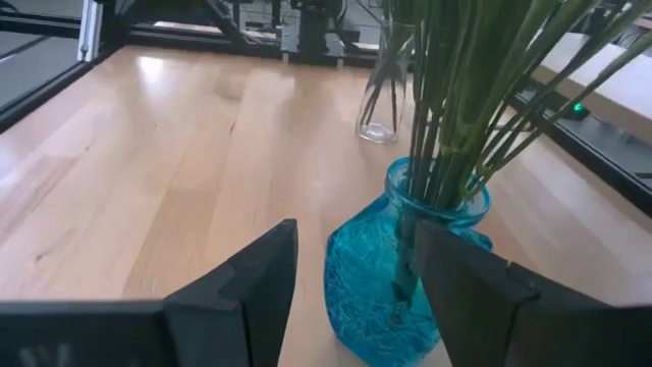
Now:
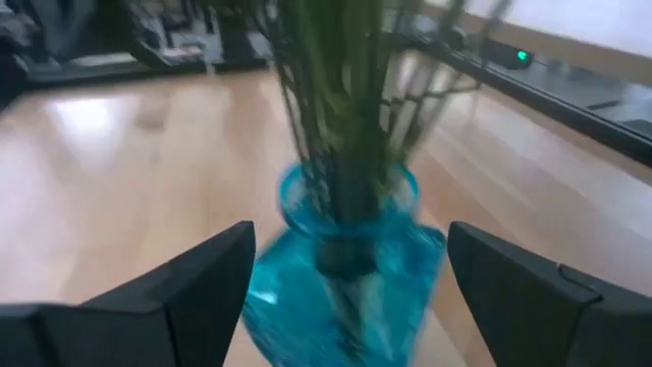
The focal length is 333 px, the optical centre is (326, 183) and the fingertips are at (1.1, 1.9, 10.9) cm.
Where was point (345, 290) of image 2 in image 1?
[408, 256]
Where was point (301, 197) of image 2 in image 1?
[400, 180]
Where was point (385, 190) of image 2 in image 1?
[468, 194]
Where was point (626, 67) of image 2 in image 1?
out of view
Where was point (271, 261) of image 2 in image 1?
[360, 219]
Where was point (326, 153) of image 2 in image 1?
[433, 158]
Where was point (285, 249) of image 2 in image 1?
[376, 211]
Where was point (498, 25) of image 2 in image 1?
[562, 79]
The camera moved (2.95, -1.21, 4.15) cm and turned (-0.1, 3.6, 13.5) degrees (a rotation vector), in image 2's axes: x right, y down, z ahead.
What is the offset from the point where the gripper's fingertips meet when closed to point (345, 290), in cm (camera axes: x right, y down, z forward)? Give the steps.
In image 1: (408, 256)
Lens distortion: small
Without the rotation = (408, 256) rotated by (0.1, -3.6, -13.5) degrees = (401, 236)
Shift in x = 401 - 345 = 56 px
Pixels from centre = 401 - 326 = 75 px
Depth = (focal length · move right - pixels from centre · move ahead) / shift = (333 · 2.95 - 75 · 4.15) / 56 = (982.35 - 311.25) / 56 = 671.1 / 56 = 12.0 cm
Right of the camera = (x - centre x) · depth / focal length = (345 - 326) · 12.0 / 333 = 0.7 cm
Down from the camera = (y - centre y) · depth / focal length = (290 - 183) · 12.0 / 333 = 3.9 cm
From the fingertips = (right, down, depth) - fingertips = (0.7, 3.9, 12.0) - (1.1, 1.9, 10.9) = (-0.4, 2.0, 1.1) cm
Between the fingers? no
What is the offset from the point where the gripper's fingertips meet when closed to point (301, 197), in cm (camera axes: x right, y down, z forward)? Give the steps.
In image 1: (400, 180)
Lens distortion: small
Without the rotation = (400, 180) rotated by (0.1, -3.6, -13.5) degrees = (376, 165)
Shift in x = 376 - 301 = 75 px
Pixels from centre = 376 - 326 = 50 px
Depth = (focal length · move right - pixels from centre · move ahead) / shift = (333 · 2.95 - 50 · 4.15) / 75 = (982.35 - 207.5) / 75 = 774.85 / 75 = 10.3 cm
Right of the camera = (x - centre x) · depth / focal length = (301 - 326) · 10.3 / 333 = -0.8 cm
Down from the camera = (y - centre y) · depth / focal length = (197 - 183) · 10.3 / 333 = 0.4 cm
From the fingertips = (right, down, depth) - fingertips = (-0.8, 0.4, 10.3) - (1.1, 1.9, 10.9) = (-1.9, -1.5, -0.6) cm
Between the fingers? maybe
